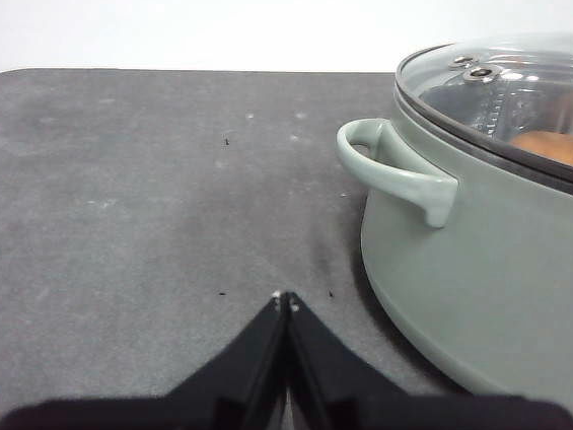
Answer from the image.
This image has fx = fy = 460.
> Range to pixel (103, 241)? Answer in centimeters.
34.5 centimeters
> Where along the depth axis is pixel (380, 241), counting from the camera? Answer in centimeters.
26.3 centimeters
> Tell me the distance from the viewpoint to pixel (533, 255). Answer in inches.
7.0 inches
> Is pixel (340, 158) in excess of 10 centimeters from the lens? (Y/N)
Y
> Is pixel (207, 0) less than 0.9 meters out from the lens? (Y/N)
Y
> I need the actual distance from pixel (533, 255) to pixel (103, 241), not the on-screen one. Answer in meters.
0.286 meters
